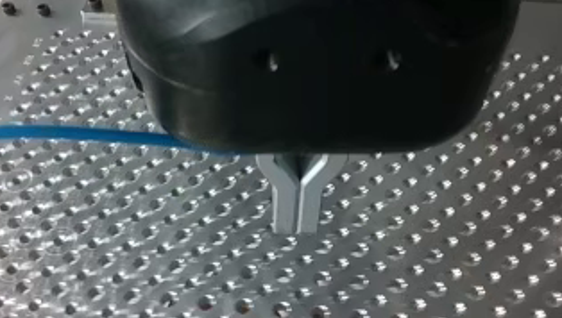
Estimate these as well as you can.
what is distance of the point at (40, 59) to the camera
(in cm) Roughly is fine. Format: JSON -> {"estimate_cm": 40}
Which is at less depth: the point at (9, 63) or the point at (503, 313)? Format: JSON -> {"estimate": "point at (503, 313)"}
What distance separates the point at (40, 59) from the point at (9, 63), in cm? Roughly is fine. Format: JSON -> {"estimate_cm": 2}
